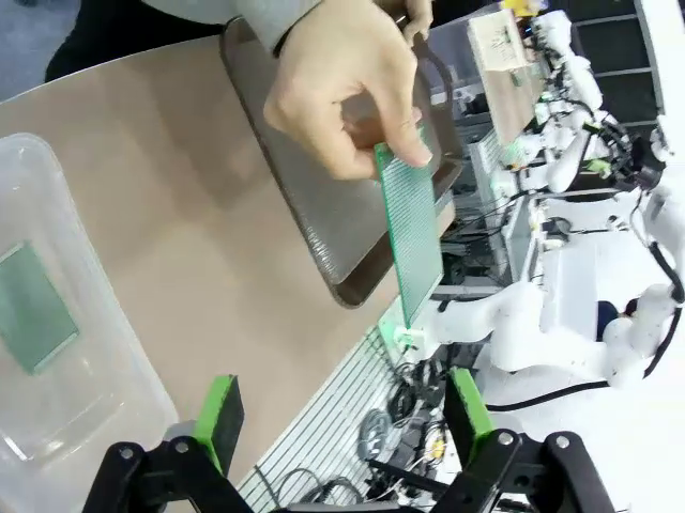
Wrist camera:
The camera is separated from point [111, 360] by 37.5 centimeters.
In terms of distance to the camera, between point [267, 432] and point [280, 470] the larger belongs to point [280, 470].
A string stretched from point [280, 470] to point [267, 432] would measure 26.3 centimeters.
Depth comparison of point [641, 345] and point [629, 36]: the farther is point [629, 36].
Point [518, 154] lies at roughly 235.7 centimeters from the camera.
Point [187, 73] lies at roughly 45.6 centimeters from the camera.
